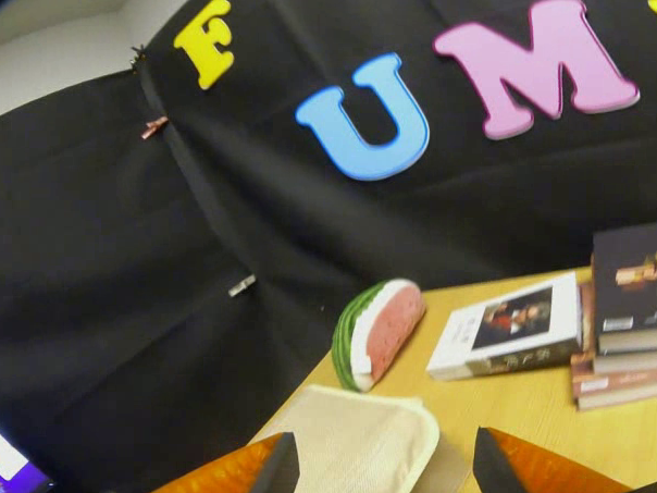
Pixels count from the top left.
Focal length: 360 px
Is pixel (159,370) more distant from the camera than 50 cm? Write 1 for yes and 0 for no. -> 1
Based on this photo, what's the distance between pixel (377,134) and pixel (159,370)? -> 102.3 cm
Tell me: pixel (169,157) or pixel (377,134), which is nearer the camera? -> pixel (377,134)
